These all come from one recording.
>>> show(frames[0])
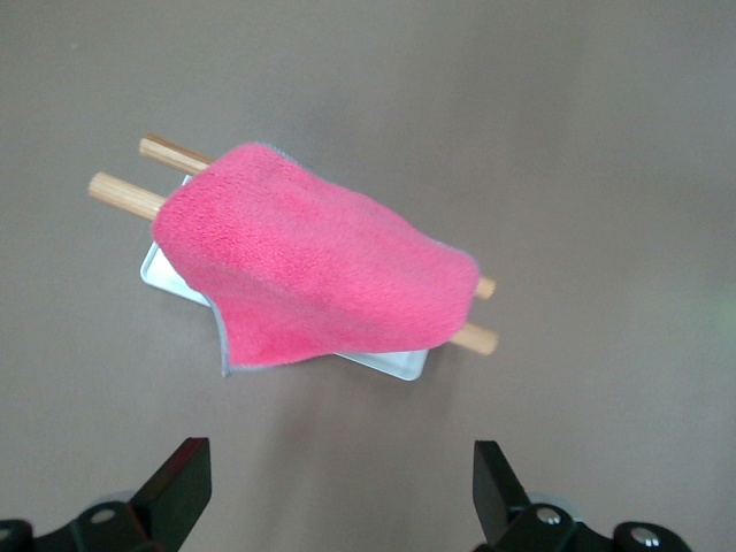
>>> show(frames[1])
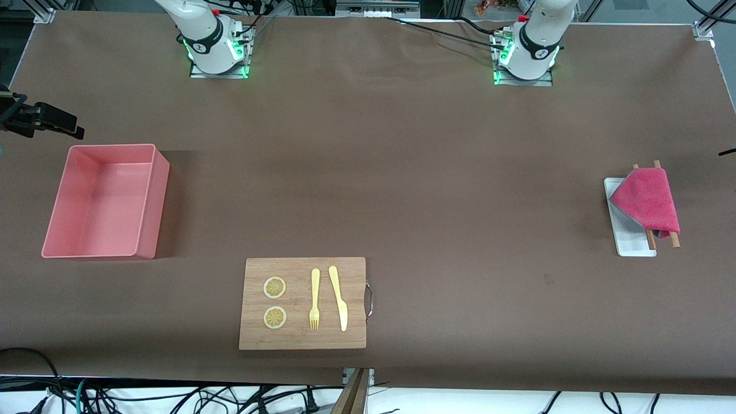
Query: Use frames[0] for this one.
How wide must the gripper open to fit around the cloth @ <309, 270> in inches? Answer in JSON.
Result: {"result_in": 6.3}
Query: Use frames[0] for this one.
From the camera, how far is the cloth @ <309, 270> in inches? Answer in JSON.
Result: {"result_in": 9.3}
